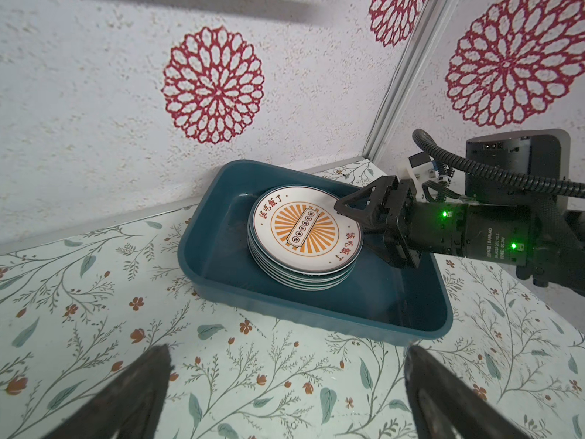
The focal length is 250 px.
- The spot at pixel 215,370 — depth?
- 28.3cm
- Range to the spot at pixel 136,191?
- 42.3cm
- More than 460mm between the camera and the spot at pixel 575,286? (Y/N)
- N
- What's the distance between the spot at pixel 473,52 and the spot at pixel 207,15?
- 51.8cm
